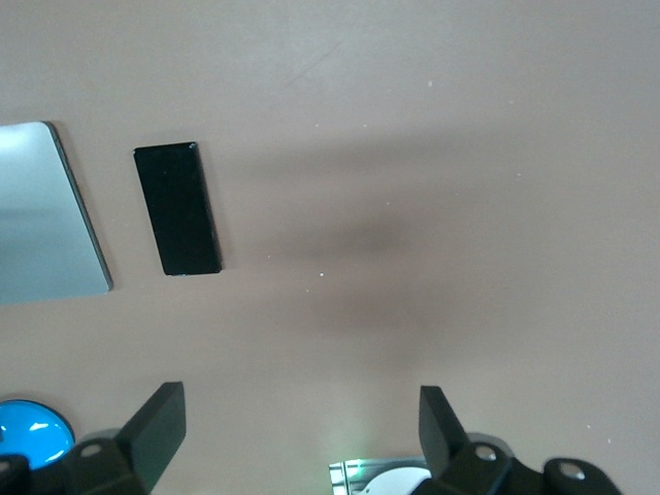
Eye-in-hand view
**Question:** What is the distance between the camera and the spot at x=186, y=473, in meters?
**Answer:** 0.641 m.

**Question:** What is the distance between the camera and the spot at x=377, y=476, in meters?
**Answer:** 0.622 m.

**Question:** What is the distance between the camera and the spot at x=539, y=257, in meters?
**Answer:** 0.489 m.

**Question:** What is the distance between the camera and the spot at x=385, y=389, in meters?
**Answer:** 0.571 m.

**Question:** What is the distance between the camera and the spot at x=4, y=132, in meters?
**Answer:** 0.426 m.

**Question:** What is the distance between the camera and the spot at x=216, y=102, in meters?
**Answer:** 0.425 m.

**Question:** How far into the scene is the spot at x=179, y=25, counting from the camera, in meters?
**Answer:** 0.397 m.

